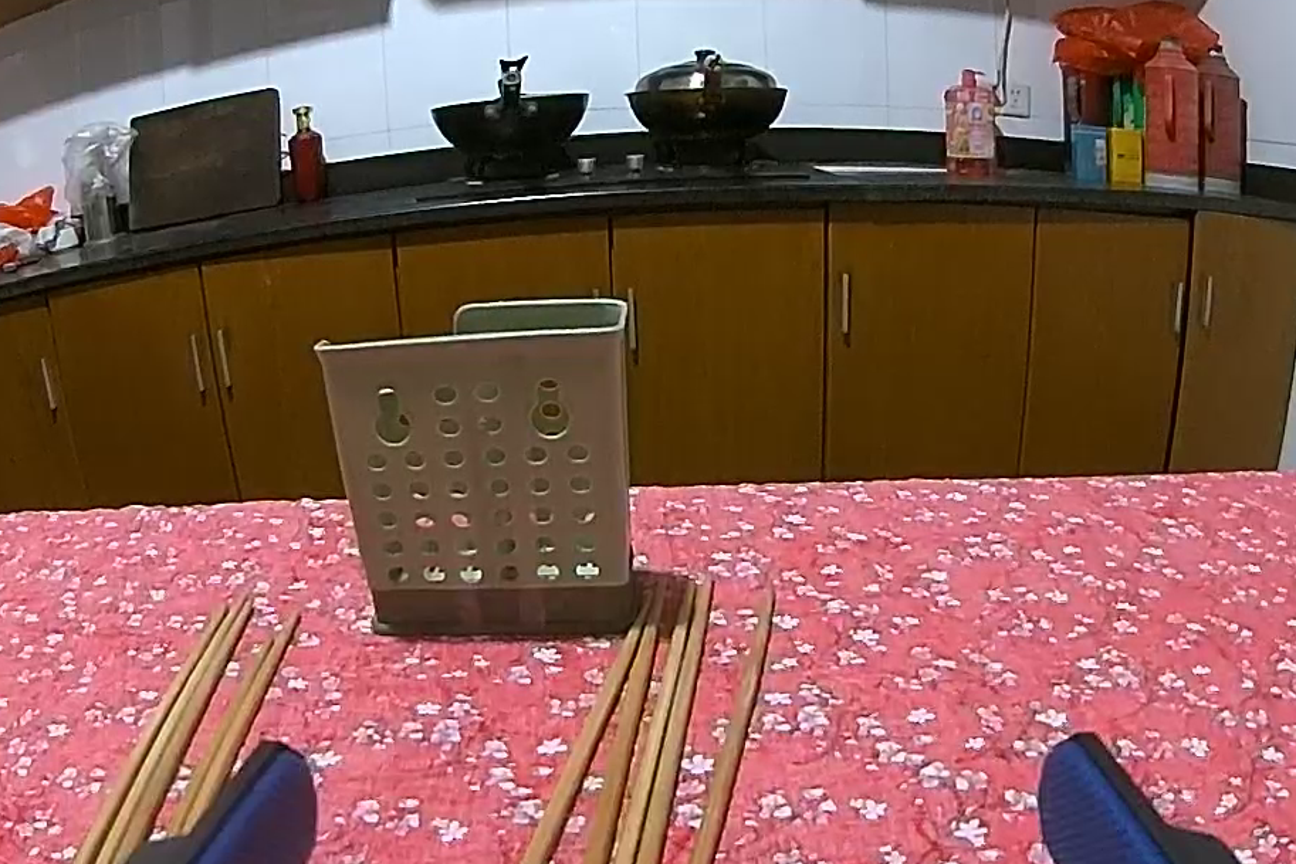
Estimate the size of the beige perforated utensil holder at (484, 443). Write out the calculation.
True span ≈ 15.6 cm
Edges: (471, 305), (481, 631)
Apparent span = sqrt((481 - 471)^2 + (631 - 305)^2) = 326 px
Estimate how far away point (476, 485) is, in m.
0.376
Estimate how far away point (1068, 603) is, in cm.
41.5
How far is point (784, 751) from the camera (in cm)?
32.2
